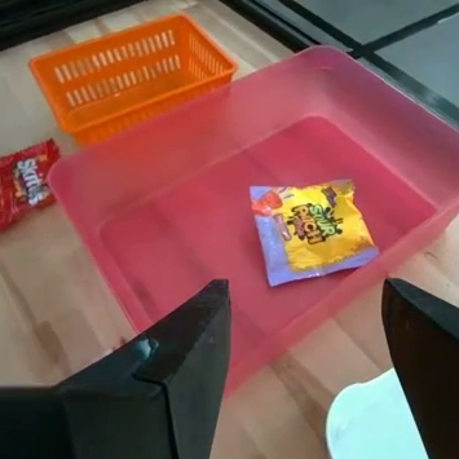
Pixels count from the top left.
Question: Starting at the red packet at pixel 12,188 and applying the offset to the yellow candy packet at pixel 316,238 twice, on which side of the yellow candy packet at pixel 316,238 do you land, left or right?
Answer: Right.

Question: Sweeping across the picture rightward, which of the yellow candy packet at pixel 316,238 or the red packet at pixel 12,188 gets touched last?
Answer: The yellow candy packet.

